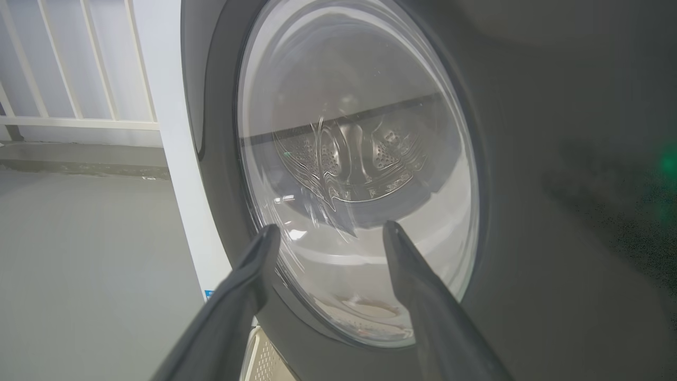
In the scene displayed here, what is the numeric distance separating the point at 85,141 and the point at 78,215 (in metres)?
0.539

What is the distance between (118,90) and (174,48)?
3.450ft

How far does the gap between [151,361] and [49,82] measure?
1.227 meters

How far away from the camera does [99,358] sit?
1.598 feet

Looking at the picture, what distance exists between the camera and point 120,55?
100.0 centimetres

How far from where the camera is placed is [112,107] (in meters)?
1.088

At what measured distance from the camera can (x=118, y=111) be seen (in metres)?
1.106

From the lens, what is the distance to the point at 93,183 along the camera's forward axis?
3.592 ft

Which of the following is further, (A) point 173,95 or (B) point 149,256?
(B) point 149,256

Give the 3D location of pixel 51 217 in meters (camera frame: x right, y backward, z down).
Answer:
(-0.979, -0.860, 0.111)

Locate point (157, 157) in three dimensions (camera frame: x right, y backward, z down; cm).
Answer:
(-82.1, -119.2, -12.5)

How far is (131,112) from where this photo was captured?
43.82 inches

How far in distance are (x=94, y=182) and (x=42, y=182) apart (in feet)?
0.744

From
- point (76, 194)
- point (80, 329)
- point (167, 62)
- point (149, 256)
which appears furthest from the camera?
point (76, 194)

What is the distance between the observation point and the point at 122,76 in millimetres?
1038

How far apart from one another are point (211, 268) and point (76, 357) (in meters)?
0.334

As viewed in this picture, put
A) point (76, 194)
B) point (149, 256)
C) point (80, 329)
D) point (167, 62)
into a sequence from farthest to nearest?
point (76, 194) → point (149, 256) → point (80, 329) → point (167, 62)

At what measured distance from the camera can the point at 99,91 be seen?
1054 mm

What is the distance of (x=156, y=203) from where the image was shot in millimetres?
1000

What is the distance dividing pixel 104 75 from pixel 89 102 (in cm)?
15.0

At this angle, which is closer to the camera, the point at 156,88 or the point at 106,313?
the point at 156,88

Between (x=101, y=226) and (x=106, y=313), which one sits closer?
(x=106, y=313)

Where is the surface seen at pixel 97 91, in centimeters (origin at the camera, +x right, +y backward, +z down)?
(-99.3, -105.3, -38.9)
